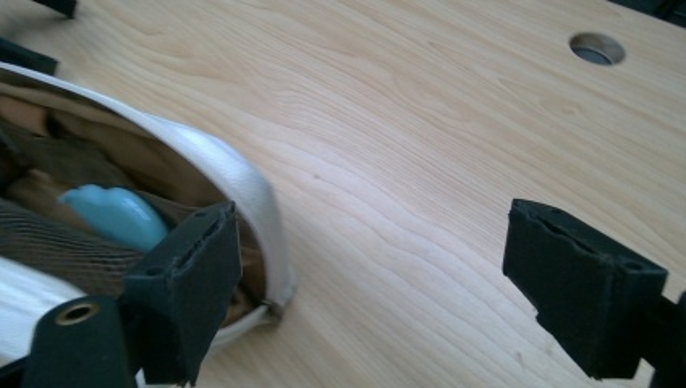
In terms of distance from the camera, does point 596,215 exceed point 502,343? Yes.
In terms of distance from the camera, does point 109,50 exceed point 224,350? Yes.
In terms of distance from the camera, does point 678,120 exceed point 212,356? Yes.
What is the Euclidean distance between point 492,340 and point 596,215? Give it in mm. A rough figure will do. It's about 119mm.
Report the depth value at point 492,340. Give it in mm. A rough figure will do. 198mm or so.
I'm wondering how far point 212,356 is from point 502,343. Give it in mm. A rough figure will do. Estimated: 162mm.
